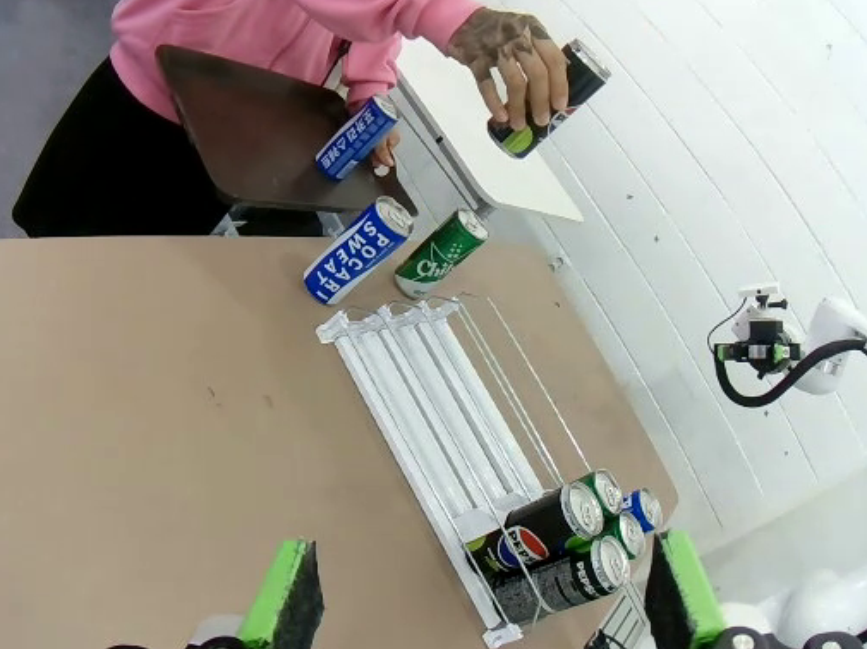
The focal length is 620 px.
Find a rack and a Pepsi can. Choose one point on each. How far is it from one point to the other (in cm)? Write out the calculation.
Rack: pixel (464, 409), depth ≈ 74.4 cm
Pepsi can: pixel (356, 138), depth ≈ 79.4 cm
Difference across the image ≈ 37.9 cm
Depth difference = 79.4 − 74.4 = 5.0 cm
Distance = √(difference across the image² + depth difference²) = √(37.9² + 5.0²) = 38.2 cm
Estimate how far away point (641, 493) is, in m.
0.66
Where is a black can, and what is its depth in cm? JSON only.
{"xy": [567, 512], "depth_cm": 53.0}
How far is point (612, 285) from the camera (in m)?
2.02
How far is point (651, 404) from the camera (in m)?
2.01
